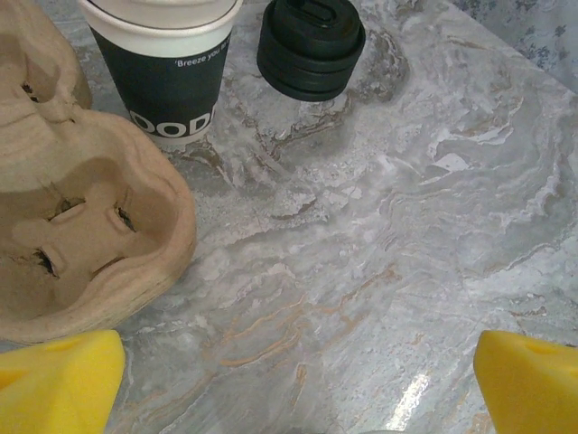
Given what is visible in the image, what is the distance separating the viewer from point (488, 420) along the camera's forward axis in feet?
0.773

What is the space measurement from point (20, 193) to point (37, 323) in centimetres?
7.9

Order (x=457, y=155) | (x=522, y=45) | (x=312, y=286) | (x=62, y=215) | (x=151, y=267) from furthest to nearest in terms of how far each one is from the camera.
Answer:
(x=522, y=45) > (x=457, y=155) > (x=312, y=286) > (x=62, y=215) > (x=151, y=267)

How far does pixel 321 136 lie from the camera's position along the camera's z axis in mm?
305

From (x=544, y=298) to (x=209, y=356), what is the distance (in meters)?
0.268

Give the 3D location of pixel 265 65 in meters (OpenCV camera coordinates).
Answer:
(-0.024, -0.132, 0.307)

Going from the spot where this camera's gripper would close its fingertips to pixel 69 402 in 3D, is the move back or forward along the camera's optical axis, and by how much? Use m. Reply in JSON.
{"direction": "back", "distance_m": 0.019}

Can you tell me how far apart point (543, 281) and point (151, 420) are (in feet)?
1.022

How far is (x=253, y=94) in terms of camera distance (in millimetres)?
308

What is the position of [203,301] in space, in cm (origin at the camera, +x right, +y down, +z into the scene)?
(-5.7, 5.4, 22.7)

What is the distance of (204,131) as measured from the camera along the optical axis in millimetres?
274

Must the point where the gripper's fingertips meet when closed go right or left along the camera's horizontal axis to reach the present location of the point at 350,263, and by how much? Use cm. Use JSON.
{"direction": "right", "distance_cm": 4.1}

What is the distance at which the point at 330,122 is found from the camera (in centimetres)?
31.5

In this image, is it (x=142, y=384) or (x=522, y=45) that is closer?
(x=142, y=384)

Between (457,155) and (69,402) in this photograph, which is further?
(457,155)

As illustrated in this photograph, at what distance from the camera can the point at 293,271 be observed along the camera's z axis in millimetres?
249

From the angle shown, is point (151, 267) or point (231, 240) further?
point (231, 240)

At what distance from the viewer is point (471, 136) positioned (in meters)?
0.350

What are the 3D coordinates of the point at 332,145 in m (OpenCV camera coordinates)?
(0.034, -0.062, 0.305)

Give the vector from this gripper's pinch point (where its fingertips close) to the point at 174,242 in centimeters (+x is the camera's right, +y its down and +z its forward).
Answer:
(-5.8, -2.3, 7.7)

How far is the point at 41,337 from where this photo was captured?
140mm

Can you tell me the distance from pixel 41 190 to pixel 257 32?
24.8cm

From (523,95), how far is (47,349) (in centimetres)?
48.1

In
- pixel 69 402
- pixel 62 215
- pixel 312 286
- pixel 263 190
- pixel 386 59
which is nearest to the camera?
pixel 69 402

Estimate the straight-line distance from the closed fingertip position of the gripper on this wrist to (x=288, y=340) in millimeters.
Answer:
143

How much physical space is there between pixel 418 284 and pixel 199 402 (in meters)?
0.172

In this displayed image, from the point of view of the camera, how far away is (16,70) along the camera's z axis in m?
0.228
